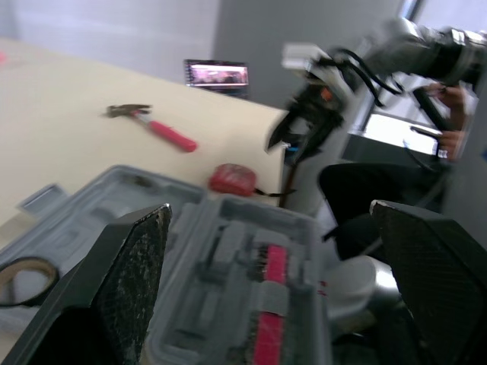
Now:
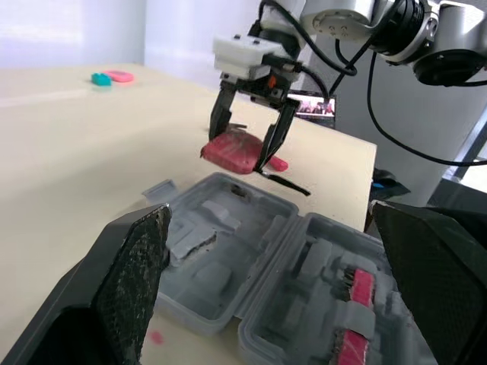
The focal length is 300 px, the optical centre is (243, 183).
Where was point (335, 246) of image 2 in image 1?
[248, 226]
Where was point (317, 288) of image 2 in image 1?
[233, 274]
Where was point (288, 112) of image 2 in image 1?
moved
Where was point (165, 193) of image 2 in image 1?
[49, 200]
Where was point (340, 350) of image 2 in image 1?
[256, 335]
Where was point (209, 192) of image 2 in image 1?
[108, 188]
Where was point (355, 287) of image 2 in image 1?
[269, 265]
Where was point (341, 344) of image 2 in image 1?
[257, 329]
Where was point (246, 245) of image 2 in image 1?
hidden
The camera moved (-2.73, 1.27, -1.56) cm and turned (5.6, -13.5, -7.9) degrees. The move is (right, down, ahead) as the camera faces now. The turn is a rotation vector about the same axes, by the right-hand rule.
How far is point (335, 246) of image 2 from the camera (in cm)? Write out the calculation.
Same point in image 1: (248, 226)
Lens distortion: small
Corrected for the turn = (248, 226) rotated by (-5.6, 13.5, 7.9) degrees = (312, 264)
Disparity in x = 312 - 335 = -23 px
Pixels from centre = 312 - 243 = 69 px
Depth = (focal length · move right - pixels from centre · move ahead) / disparity = (300 · (-2.73) - 69 · (-1.56)) / (-23) = (-819 - (-107.64)) / (-23) = -711.36 / (-23) = 30.9 cm
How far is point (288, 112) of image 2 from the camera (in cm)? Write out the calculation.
Same point in image 1: it moved, so can't triangulate
Depth ≈ 28.6 cm
